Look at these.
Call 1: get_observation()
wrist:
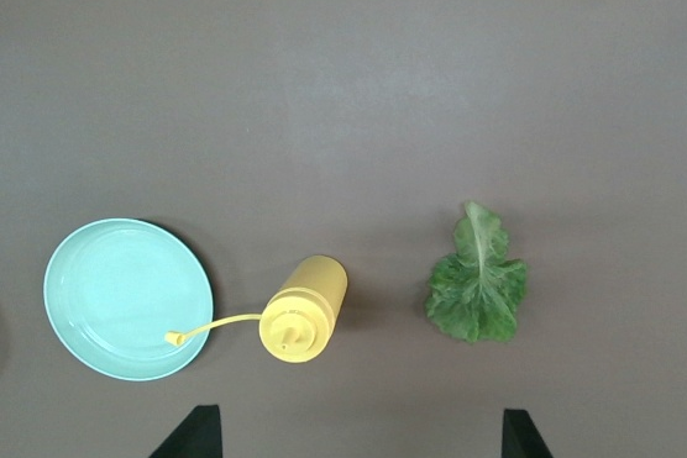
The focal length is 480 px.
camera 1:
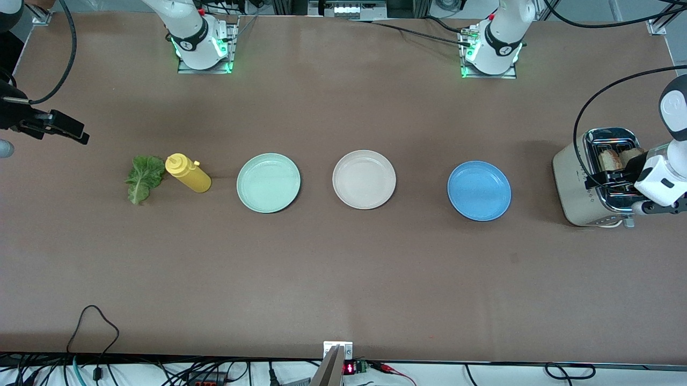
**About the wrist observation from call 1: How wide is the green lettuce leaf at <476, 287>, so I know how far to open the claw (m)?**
I'd put it at 0.110 m.

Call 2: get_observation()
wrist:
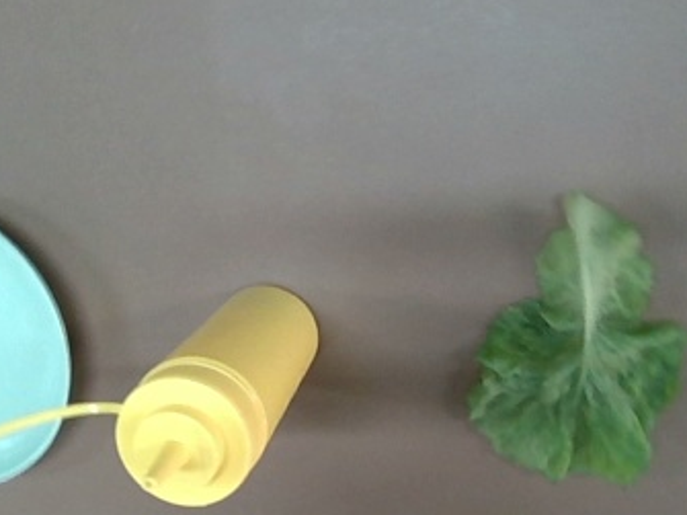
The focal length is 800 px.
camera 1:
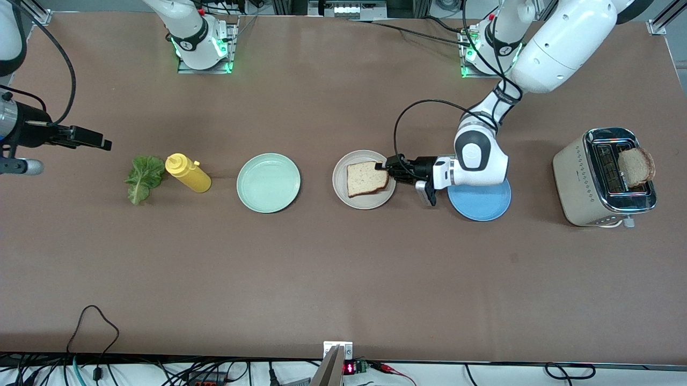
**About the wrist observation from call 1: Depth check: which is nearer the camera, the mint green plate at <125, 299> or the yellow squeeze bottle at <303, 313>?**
The yellow squeeze bottle is nearer the lens.

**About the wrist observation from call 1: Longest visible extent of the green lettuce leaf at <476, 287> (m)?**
0.157 m end to end.

